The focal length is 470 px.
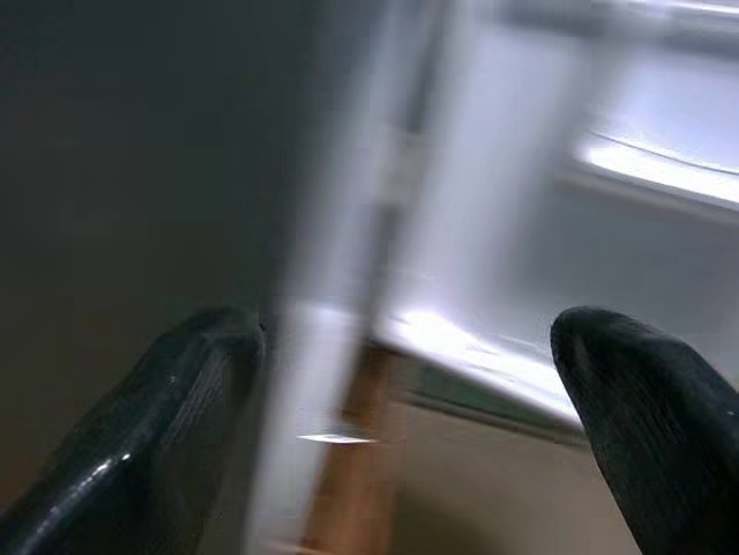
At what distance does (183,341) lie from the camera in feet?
0.25

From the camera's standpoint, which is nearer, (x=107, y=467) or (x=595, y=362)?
(x=107, y=467)

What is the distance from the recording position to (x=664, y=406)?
0.07 metres

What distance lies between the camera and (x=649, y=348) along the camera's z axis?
7.3 centimetres

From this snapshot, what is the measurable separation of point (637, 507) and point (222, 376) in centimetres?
6.9

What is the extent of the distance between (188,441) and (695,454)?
0.225 ft

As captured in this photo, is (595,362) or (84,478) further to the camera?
(595,362)

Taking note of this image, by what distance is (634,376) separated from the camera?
0.07 m

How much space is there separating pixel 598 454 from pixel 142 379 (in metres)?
0.08

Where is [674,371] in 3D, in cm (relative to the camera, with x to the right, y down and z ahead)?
(4.4, 1.4, 6.7)

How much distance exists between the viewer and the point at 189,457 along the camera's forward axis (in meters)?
0.07

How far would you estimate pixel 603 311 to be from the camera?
3.55 inches

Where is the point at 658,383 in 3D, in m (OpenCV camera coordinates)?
(0.042, 0.016, 0.068)

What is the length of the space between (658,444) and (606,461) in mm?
15

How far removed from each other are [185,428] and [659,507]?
0.225ft

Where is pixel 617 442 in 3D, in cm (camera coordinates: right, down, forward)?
(4.1, 2.8, 7.7)

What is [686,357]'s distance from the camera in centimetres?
6.9

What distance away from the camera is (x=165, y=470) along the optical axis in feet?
0.20

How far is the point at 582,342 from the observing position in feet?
0.29
